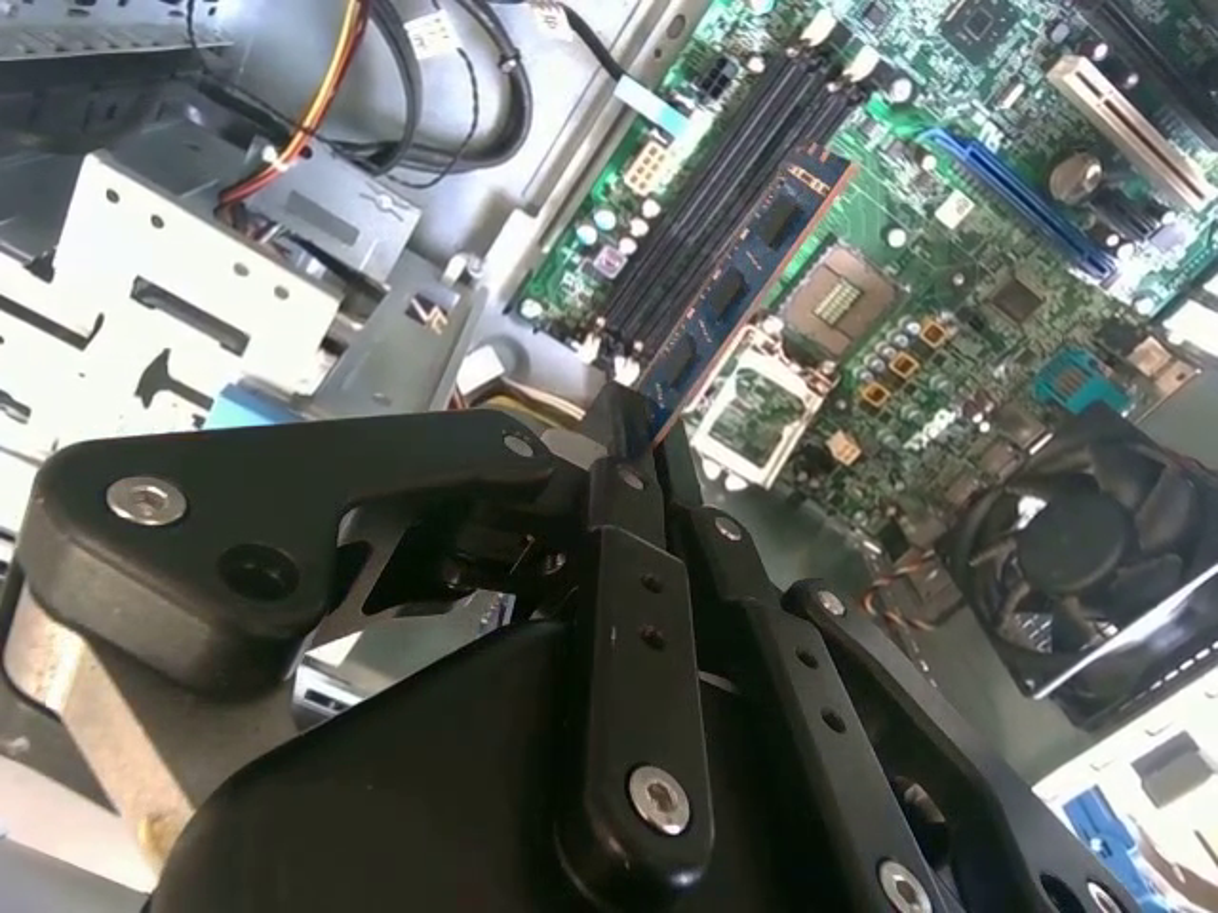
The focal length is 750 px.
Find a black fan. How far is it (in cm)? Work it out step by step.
Location: (1097, 533)
Opposite edges: (1026, 464), (1176, 663)
Span in the image = sqrt((1176 - 1026)^2 + (663 - 464)^2) = 249 px
Physical span ≈ 9.6 cm
Depth = focal length * physical span / span in the image = 750 * 9.6 / 249 = 28.9 cm
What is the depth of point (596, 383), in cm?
36.4
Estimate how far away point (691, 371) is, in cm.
14.4
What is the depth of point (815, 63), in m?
0.280
